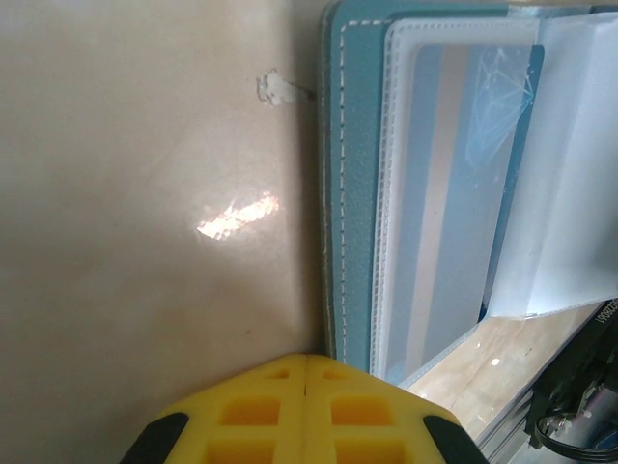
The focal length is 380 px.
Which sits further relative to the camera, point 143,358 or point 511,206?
point 511,206

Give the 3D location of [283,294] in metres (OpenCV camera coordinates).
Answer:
(-0.004, 0.013, 0.082)

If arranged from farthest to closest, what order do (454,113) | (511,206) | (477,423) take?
(477,423) > (511,206) > (454,113)

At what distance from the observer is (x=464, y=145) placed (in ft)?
0.304

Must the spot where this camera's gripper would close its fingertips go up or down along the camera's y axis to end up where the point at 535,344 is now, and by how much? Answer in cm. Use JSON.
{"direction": "down", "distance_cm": 2.6}

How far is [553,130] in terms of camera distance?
112mm

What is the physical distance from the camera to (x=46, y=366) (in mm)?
58

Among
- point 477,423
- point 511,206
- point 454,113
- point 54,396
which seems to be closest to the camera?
point 54,396

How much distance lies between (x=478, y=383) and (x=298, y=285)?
0.437 feet

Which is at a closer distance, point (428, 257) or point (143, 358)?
point (143, 358)

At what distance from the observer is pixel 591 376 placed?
10.54 inches

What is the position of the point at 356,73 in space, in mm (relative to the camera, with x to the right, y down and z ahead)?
(9, -27, 64)

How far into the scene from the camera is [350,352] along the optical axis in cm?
9.0

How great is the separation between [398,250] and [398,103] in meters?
0.033

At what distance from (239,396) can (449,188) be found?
0.224 feet

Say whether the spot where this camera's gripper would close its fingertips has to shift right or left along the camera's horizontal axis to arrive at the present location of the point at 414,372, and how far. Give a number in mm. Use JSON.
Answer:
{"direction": "right", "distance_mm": 33}

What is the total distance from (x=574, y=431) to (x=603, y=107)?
1.198 feet

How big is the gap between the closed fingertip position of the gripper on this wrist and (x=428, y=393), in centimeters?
7.4

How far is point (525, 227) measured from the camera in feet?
0.408

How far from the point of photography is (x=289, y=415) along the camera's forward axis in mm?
64

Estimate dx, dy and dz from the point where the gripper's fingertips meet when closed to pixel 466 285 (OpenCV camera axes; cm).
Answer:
(5.1, -1.9, 2.5)

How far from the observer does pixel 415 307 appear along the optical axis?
102 millimetres

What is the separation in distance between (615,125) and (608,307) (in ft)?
0.720

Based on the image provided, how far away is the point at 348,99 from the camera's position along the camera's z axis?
6.5 centimetres

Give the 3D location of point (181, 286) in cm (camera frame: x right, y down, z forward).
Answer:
(-2.1, 0.9, 6.7)
